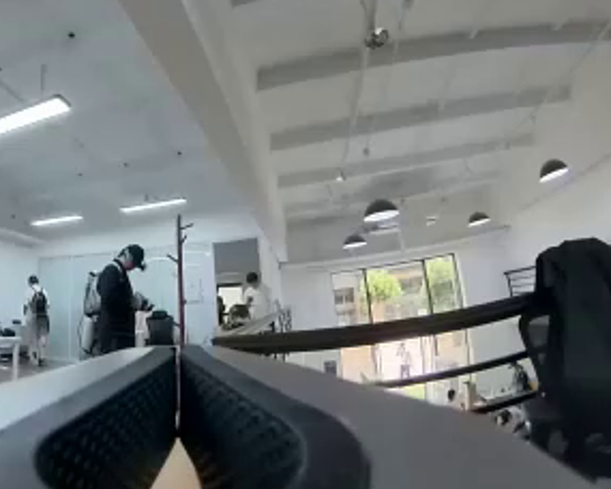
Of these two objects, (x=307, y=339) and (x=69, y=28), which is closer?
(x=307, y=339)

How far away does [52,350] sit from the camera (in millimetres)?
5280

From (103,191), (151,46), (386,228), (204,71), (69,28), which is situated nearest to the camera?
(151,46)

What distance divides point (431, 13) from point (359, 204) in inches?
191.32

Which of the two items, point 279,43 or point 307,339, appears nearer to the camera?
point 307,339

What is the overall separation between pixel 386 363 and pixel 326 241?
3.443m

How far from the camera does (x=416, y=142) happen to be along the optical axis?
6361 mm

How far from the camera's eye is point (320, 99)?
4556 millimetres

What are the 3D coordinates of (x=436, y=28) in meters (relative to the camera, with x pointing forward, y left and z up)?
(3.609, -1.769, 2.465)

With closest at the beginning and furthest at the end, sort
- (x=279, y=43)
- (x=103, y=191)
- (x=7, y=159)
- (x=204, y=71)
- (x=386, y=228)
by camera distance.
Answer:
(x=204, y=71) < (x=279, y=43) < (x=7, y=159) < (x=103, y=191) < (x=386, y=228)

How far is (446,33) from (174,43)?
3965 mm

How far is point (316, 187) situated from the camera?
7.411 meters

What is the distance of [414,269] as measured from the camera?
797.5cm

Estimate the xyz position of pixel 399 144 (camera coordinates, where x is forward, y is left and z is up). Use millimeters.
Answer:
(6275, -1843, 1809)

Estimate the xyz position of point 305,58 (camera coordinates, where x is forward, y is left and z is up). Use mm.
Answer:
(3709, -124, 2235)

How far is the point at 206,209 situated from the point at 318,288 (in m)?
3.100

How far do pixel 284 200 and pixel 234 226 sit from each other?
54.82 inches

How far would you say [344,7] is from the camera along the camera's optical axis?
117.13 inches

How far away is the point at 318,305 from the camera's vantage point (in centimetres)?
765.1

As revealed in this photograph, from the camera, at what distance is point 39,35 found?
6.562 feet

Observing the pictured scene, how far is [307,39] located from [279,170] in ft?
10.516

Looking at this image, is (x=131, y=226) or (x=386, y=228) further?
(x=386, y=228)

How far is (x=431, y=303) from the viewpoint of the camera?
7.874m
